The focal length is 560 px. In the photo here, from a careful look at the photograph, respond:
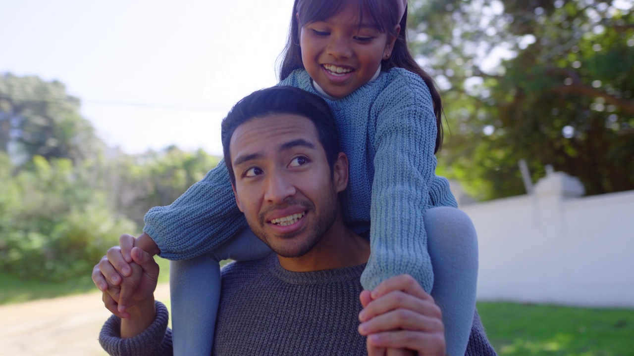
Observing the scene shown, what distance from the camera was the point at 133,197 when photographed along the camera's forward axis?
15.9 m

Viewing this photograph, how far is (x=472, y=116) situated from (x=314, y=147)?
964cm

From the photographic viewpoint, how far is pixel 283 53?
87.7 inches

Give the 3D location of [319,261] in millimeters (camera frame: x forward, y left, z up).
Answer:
(1754, -9, -264)

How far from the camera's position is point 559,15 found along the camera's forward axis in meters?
8.63

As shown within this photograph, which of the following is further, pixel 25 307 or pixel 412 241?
pixel 25 307

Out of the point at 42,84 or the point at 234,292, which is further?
the point at 42,84

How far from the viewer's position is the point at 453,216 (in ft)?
4.50

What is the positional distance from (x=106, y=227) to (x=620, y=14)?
455 inches

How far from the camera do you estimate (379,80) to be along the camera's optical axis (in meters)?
1.79

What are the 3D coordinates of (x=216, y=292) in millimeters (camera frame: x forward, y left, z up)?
(1894, 343, -391)

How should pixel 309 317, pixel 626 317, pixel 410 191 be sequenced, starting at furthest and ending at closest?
pixel 626 317 → pixel 309 317 → pixel 410 191

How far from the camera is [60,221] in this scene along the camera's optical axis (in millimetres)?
13461

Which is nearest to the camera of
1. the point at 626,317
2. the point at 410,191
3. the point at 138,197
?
the point at 410,191

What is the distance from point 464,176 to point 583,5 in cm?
613

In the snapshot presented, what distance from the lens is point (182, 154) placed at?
17016 mm

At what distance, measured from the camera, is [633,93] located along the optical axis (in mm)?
8414

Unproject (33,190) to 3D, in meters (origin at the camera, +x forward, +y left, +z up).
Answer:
(13.78, 7.02, -0.31)

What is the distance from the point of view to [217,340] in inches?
72.2

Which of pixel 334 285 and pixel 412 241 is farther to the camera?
pixel 334 285

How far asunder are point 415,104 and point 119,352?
1219 millimetres

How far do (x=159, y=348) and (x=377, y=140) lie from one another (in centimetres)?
104

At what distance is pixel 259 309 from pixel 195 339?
0.76 ft
